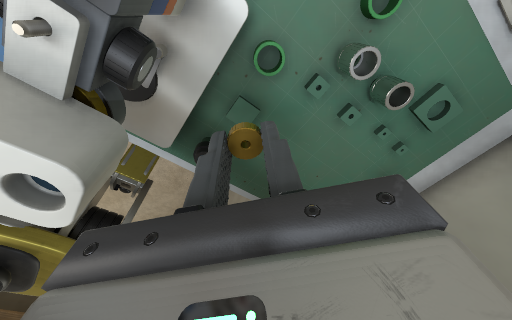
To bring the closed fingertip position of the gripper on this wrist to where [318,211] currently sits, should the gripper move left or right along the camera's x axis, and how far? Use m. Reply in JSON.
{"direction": "right", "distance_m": 0.026}

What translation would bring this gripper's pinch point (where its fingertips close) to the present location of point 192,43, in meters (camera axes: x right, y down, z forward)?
(-0.058, -0.103, 0.057)

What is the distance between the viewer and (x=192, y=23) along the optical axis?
199 millimetres

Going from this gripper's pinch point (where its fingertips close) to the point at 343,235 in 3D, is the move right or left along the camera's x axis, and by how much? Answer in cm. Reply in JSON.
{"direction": "right", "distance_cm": 3.0}

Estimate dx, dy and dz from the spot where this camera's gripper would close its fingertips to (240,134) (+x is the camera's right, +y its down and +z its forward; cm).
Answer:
(-0.3, -0.1, -1.3)

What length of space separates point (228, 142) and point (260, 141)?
0.073 feet

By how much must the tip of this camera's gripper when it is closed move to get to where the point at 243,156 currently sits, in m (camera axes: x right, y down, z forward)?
(-0.001, 0.014, -0.003)

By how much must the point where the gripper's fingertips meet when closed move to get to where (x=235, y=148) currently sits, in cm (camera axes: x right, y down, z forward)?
(-0.7, 0.8, -0.7)

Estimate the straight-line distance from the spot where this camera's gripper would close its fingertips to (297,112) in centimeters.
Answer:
15.4

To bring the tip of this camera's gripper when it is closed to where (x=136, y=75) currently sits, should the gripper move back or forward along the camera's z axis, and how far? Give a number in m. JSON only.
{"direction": "back", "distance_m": 0.031}

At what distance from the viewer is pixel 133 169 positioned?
46.6cm

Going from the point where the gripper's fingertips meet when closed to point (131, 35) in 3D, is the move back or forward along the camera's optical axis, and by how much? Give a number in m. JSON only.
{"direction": "back", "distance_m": 0.038}

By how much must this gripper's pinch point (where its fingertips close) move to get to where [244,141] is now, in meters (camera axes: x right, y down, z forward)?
(-0.001, 0.003, 0.002)

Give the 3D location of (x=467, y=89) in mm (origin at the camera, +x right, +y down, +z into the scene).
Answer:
(288, -96, 276)

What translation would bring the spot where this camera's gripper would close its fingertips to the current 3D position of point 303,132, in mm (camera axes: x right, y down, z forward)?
(78, -24, 149)

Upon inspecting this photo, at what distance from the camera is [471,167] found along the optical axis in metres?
0.354

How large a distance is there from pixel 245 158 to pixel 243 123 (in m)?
0.026

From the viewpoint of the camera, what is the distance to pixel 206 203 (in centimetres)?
9.0

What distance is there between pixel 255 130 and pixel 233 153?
0.024 metres

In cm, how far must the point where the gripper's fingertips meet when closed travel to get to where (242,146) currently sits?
0.9
